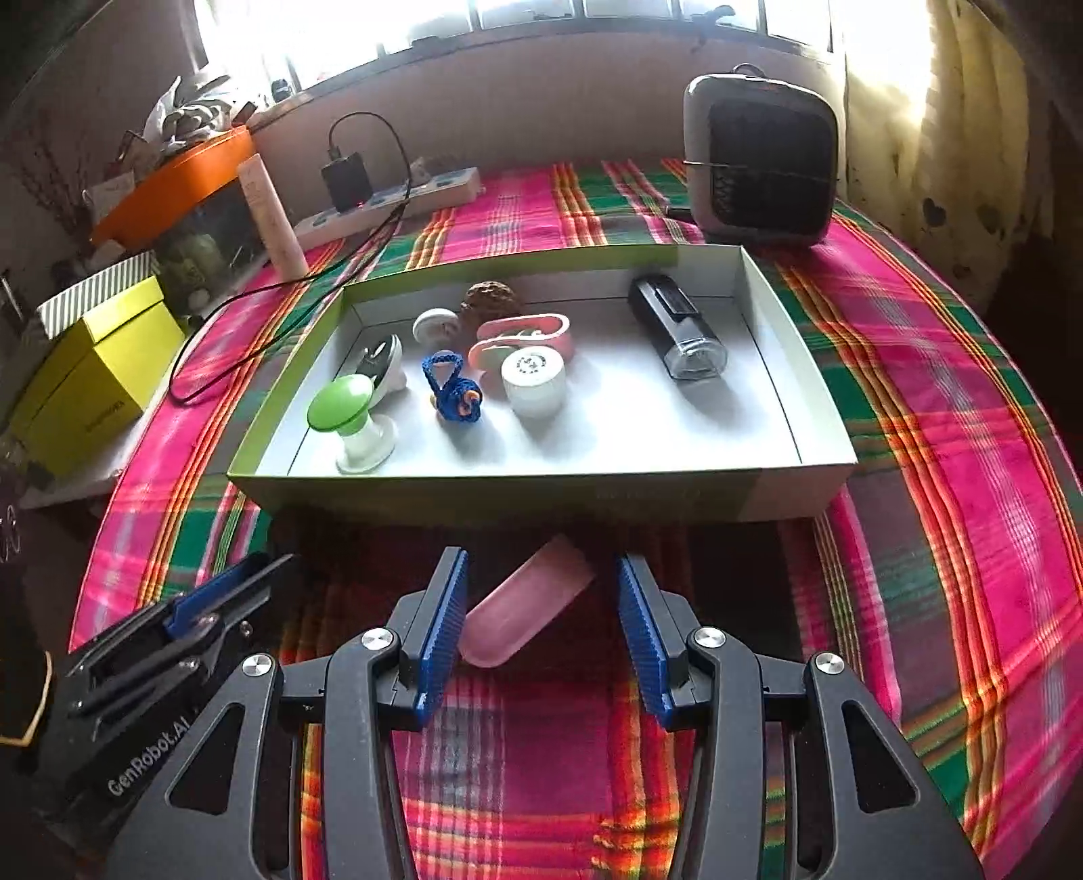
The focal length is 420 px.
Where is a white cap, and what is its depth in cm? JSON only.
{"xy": [535, 380], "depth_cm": 16.8}
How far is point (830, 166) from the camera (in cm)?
18.4
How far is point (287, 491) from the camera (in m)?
0.143
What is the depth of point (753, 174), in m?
0.210
